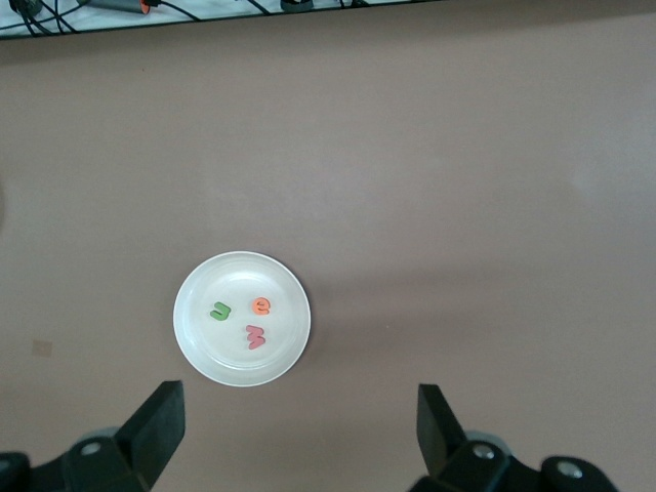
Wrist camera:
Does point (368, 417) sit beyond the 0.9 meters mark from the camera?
no
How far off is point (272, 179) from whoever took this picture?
around 0.586 meters
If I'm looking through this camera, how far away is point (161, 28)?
around 0.577 meters
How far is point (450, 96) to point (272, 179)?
around 0.289 meters
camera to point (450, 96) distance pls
around 0.578 meters
